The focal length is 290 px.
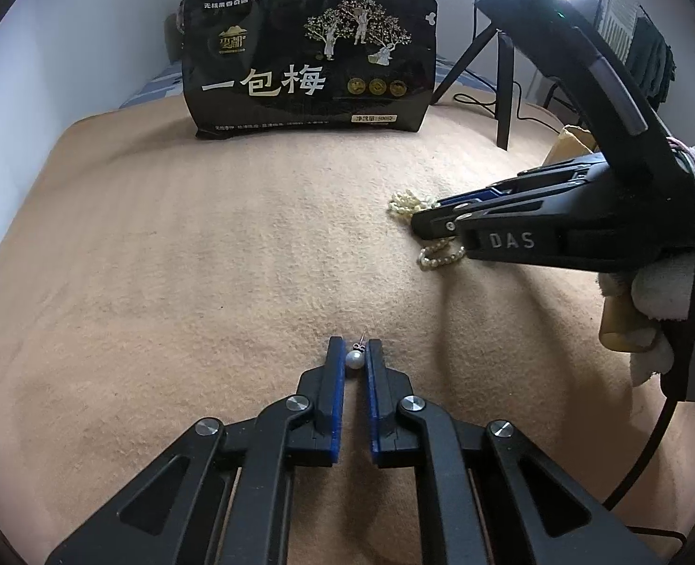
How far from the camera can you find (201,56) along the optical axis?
168 mm

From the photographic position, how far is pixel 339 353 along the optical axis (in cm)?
10.5

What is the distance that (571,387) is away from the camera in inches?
4.51

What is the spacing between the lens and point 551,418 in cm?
10.5

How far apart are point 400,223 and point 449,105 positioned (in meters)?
0.305

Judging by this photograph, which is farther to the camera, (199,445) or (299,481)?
(299,481)

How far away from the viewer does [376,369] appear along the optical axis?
9.3 cm

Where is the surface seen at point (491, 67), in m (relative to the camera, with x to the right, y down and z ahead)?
(0.926, -1.384, 1.312)

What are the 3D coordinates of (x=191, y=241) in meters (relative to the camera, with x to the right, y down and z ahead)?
(-0.091, -0.023, 0.150)

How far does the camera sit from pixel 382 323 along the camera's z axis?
0.435 feet

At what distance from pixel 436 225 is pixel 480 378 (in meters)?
0.084

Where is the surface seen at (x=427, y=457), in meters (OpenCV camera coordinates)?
(0.017, 0.039, 0.054)

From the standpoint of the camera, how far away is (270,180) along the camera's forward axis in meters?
0.190

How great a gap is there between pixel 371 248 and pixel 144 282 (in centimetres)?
12.9

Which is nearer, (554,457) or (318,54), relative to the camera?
(554,457)

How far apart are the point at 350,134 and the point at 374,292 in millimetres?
175

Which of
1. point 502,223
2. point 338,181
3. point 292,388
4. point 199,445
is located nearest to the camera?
point 199,445

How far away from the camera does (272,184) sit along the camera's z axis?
7.38 inches

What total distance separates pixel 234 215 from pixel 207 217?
1.8 centimetres

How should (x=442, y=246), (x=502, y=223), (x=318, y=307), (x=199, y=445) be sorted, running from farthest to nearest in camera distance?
(x=442, y=246)
(x=318, y=307)
(x=502, y=223)
(x=199, y=445)

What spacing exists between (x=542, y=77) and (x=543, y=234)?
2396 millimetres

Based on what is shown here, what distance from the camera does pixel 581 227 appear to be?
0.196ft

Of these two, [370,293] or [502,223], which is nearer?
[502,223]
